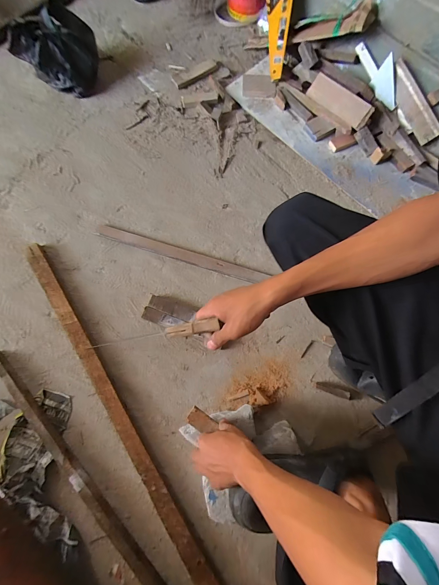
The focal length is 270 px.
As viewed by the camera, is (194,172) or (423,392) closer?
(423,392)

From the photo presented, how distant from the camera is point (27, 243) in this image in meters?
0.70

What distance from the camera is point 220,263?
26.76 inches

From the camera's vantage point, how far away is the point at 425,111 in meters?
0.70

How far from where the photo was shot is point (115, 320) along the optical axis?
0.66 m

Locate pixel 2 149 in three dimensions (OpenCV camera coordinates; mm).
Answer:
(-609, -400, 761)

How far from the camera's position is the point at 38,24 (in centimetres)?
67.7

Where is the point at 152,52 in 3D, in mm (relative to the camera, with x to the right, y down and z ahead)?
(-209, -751, 844)

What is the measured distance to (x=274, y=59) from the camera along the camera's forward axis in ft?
2.48

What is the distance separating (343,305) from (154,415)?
1.560ft

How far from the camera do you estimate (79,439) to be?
60.5cm

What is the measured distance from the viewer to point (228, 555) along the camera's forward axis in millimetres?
555

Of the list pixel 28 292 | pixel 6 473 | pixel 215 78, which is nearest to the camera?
pixel 6 473

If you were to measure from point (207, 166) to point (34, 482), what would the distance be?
860 millimetres

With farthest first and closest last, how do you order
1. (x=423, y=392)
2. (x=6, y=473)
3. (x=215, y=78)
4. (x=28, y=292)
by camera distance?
1. (x=215, y=78)
2. (x=28, y=292)
3. (x=6, y=473)
4. (x=423, y=392)

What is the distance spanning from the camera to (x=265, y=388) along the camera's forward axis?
24.47 inches

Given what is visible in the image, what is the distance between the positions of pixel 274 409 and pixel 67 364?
1.625ft

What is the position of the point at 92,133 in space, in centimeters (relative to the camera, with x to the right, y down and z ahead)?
(-37.0, -46.3, 78.7)

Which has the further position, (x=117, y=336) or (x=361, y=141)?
(x=361, y=141)

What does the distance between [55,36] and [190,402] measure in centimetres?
97.6

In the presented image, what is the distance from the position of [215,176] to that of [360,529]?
0.75m

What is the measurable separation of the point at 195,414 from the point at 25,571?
16.47 inches

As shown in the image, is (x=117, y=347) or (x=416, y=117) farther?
(x=416, y=117)
